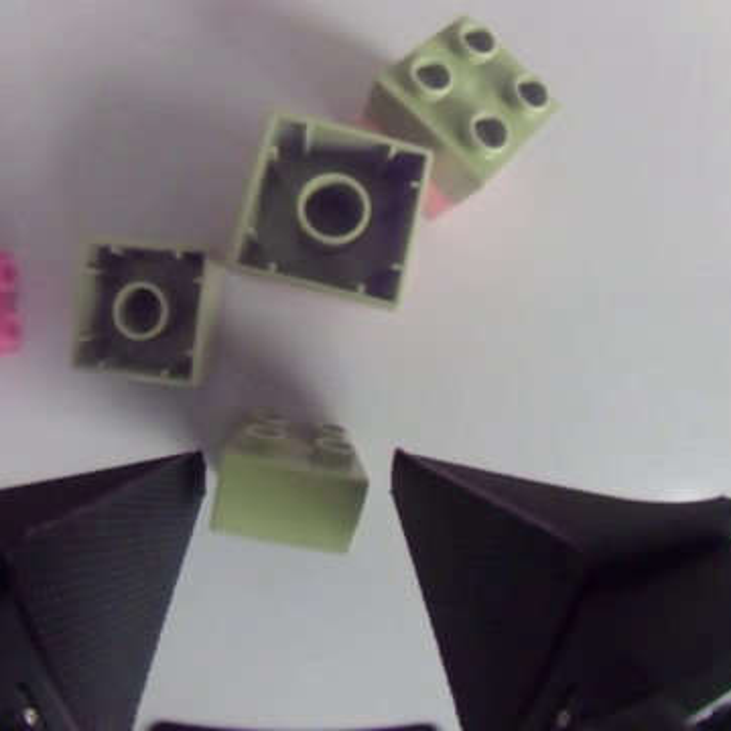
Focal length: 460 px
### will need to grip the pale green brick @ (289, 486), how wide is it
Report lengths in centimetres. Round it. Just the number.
3

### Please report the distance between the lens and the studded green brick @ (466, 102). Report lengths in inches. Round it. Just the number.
3

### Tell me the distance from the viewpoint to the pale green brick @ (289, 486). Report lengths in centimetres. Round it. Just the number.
9

